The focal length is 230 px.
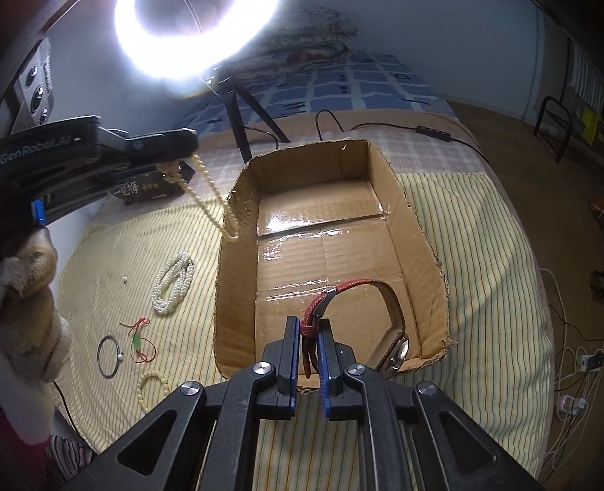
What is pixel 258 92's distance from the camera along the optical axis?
0.688 metres

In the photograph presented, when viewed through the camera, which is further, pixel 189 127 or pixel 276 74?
pixel 276 74

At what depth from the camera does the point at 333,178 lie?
0.305 meters

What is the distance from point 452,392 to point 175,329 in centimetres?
31.1

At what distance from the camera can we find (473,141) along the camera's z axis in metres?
0.337

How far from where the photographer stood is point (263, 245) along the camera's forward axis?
0.275m

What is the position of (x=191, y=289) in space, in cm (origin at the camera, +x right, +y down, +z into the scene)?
(-14.5, 3.4, 27.2)

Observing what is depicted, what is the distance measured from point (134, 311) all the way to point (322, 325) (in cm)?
31.3

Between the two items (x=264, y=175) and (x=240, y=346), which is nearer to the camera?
(x=240, y=346)

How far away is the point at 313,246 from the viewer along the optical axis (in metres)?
0.260

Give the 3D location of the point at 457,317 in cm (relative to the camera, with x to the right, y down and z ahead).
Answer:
(15.2, 5.5, 19.0)

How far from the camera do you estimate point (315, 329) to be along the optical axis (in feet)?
0.356

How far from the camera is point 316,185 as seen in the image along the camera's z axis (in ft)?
1.008

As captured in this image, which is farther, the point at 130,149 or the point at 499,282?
the point at 499,282

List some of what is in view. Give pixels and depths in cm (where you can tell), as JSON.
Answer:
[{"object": "red-strapped wristwatch", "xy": [393, 332]}, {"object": "open brown cardboard box", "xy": [424, 243], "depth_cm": 17.4}]

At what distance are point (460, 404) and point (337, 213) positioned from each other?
0.822 ft

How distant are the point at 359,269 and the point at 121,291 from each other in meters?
0.374

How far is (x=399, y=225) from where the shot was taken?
21.9 centimetres
